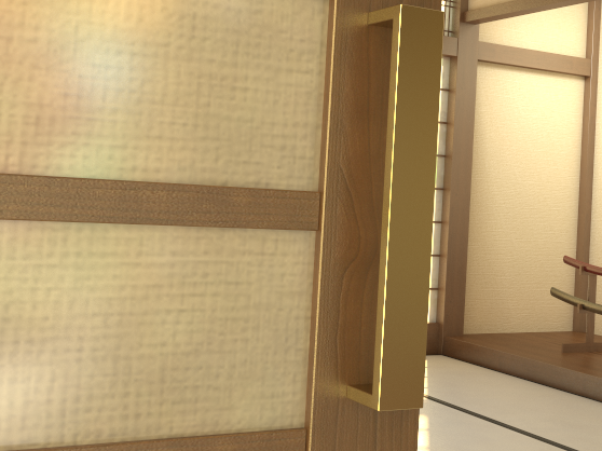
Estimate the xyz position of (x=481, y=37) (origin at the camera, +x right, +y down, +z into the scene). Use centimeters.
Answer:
(139, -145, 726)

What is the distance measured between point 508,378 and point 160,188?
19.4 feet

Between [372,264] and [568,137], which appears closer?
[372,264]

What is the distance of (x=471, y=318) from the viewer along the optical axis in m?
7.36

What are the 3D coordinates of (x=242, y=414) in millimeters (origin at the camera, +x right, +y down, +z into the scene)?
(-43, 139, 718)

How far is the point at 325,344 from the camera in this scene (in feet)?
2.42

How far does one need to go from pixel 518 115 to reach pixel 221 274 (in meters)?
7.05

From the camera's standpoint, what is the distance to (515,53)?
7332 mm

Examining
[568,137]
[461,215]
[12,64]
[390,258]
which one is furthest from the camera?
[568,137]

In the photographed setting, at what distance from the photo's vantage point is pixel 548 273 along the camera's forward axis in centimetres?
770

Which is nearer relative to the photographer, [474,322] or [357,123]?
[357,123]

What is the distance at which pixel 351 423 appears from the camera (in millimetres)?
752

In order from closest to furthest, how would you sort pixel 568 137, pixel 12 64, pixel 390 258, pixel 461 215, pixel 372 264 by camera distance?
pixel 12 64 → pixel 390 258 → pixel 372 264 → pixel 461 215 → pixel 568 137

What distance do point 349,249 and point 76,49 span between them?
254 mm

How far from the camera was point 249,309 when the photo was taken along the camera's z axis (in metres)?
0.72

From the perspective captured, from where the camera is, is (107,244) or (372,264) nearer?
(107,244)

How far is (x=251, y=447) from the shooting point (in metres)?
0.72

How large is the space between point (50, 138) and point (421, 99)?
0.27 metres

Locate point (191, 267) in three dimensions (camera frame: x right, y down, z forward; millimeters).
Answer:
(-78, 29, 693)

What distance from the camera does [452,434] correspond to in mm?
4742

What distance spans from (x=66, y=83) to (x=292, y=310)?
0.24m

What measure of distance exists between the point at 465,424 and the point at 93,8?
4.57m

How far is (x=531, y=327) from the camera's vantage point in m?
7.64
